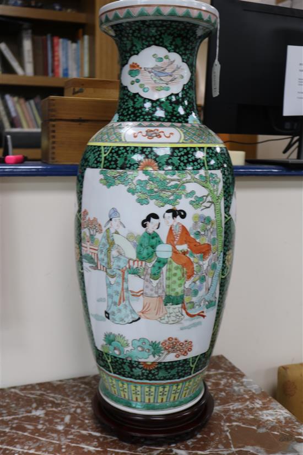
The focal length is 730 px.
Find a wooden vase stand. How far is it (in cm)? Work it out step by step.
Pixel: (154, 423)
Opposite edges: (100, 422), (207, 421)
Size in pixels = √((207 - 100)² + (422 - 421)²) = 107 px
Actual size ≈ 19.9 cm
Depth = focal length · actual size / size in pixels = 730 · 19.9 / 107 = 135.8 cm
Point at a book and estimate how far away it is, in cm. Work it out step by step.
Pixel: (81, 51)
Opposite edges: (80, 28), (81, 76)
Size in pixels = √((81 - 80)² + (76 - 28)²) = 48 px
Actual size ≈ 21.0 cm
Depth = focal length · actual size / size in pixels = 730 · 21.0 / 48 = 319.4 cm
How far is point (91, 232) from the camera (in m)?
1.30
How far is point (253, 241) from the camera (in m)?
1.72
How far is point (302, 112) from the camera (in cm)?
169.4
